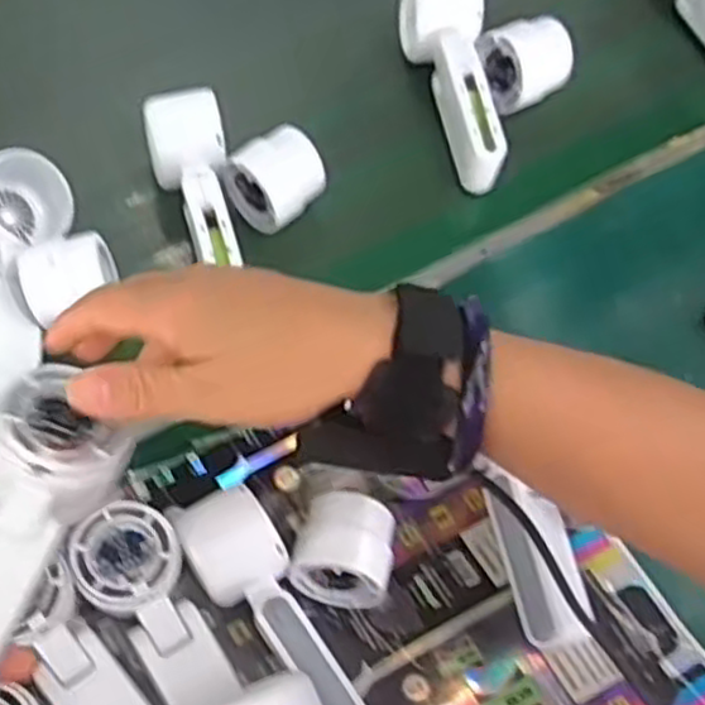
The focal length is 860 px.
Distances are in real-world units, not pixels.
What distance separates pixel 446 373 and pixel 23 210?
1.270 feet

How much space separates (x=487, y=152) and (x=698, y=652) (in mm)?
355

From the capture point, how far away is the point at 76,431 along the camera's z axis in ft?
1.191

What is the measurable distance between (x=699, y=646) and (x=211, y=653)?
0.280m

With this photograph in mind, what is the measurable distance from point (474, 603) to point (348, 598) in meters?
0.076

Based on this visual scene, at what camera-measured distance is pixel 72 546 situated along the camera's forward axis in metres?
0.428

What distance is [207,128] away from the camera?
0.602m

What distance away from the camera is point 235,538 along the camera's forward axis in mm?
451

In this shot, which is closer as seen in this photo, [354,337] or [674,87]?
[354,337]

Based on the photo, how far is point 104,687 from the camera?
41.6 centimetres

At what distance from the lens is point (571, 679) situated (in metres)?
0.480

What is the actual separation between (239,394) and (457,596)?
0.771 ft

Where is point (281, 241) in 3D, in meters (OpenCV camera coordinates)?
(-0.054, -0.074, 0.639)

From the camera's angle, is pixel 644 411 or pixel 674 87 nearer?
pixel 644 411

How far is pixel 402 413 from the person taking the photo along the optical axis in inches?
13.66

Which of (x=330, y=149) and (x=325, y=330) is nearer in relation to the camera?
(x=325, y=330)

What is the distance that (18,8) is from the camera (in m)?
0.744

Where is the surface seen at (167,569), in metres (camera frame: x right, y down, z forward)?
(-0.099, 0.116, 0.437)

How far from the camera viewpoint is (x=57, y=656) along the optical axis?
0.417 m

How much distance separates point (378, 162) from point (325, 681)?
43.0cm

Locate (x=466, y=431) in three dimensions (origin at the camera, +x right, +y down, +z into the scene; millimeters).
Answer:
(43, 33, 338)
